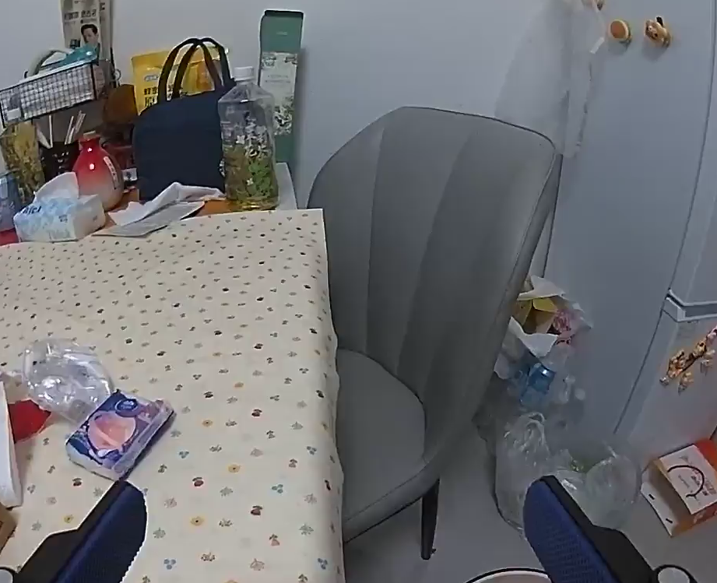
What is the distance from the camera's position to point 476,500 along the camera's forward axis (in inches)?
43.58

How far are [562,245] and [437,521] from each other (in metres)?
0.811

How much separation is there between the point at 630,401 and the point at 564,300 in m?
0.347

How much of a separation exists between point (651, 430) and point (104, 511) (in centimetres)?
125.1

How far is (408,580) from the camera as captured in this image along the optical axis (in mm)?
909

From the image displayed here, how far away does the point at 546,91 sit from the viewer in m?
1.099

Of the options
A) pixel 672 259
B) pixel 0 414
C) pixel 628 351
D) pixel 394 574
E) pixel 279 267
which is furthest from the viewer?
pixel 628 351

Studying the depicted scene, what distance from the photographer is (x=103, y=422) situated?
302mm

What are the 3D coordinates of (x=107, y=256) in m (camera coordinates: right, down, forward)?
(-0.347, -0.056, 0.599)

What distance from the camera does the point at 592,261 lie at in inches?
44.29

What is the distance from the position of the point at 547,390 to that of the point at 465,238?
569 mm

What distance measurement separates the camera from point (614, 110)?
948 millimetres

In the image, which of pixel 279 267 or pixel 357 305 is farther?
pixel 357 305

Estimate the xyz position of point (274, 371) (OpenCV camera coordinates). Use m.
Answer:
(-0.069, 0.066, 0.386)

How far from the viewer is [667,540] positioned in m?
0.934

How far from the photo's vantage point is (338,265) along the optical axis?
890 mm

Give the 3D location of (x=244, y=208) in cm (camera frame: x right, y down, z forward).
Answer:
(-18.1, -13.5, 75.2)

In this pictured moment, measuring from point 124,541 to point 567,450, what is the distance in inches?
45.27

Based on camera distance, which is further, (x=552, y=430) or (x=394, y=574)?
(x=552, y=430)

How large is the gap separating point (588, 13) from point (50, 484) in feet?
4.254

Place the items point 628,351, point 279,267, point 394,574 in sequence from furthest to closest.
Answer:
1. point 628,351
2. point 394,574
3. point 279,267

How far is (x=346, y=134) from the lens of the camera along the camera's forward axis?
44.75 inches

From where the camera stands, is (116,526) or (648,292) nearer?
(116,526)
